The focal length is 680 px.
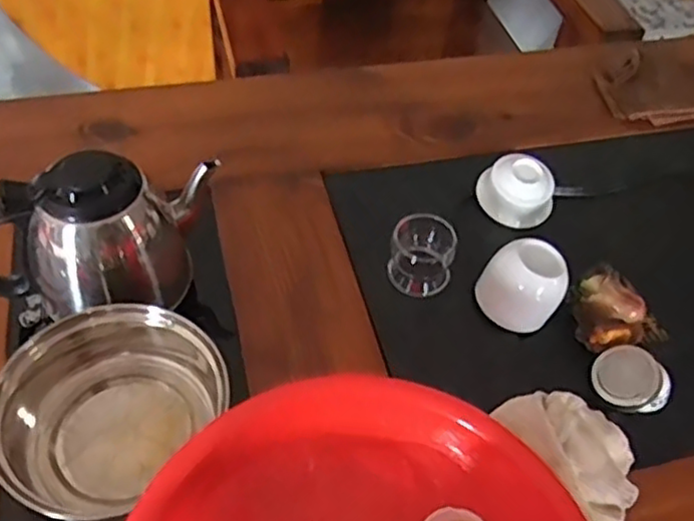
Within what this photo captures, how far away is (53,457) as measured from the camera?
50.4 centimetres

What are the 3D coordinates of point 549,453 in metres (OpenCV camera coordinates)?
(0.161, 0.154, 0.542)

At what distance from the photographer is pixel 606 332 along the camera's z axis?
62.7 centimetres

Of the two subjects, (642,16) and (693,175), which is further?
(642,16)

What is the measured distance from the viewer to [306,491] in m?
0.49

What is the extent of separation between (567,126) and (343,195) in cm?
32.0

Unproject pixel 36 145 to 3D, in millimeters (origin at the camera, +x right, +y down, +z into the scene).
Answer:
(-347, -128, 760)

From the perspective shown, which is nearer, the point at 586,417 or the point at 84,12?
the point at 586,417

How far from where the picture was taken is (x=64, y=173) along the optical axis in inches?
20.82

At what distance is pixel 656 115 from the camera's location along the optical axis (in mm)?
846

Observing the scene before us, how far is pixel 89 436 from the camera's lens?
52.9 cm

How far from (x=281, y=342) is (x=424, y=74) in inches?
16.68

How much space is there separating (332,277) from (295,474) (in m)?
0.23

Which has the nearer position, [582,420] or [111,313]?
[111,313]

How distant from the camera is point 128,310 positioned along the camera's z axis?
0.49m

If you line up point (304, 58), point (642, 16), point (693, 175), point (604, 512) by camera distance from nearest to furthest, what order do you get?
point (604, 512) < point (693, 175) < point (642, 16) < point (304, 58)

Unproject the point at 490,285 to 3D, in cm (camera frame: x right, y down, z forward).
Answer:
(13.6, 2.3, 64.2)

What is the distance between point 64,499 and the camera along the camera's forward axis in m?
0.49

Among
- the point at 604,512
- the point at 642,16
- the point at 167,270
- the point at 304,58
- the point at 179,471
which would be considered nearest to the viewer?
the point at 179,471

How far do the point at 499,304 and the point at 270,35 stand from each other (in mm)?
630

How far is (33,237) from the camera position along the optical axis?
54.3cm

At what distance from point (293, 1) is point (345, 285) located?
40.71 inches

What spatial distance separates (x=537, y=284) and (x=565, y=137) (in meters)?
0.30
